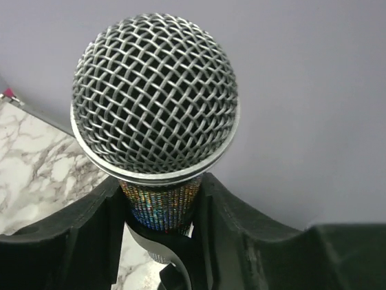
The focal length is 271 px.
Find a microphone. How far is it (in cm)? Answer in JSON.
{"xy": [155, 108], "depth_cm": 7.3}
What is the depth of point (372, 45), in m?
0.21
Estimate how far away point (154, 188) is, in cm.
9.4
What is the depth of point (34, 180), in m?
0.53
